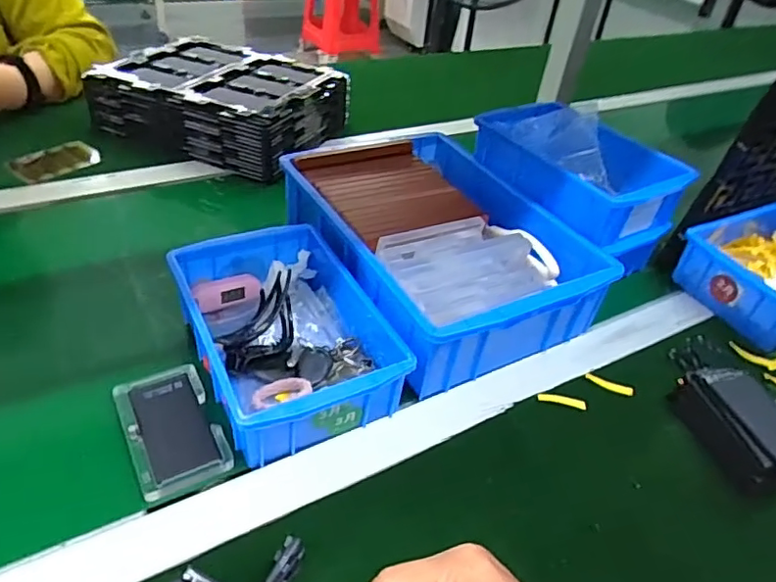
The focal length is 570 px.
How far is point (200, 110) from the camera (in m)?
0.743
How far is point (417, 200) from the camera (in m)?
0.528
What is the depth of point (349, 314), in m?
0.438
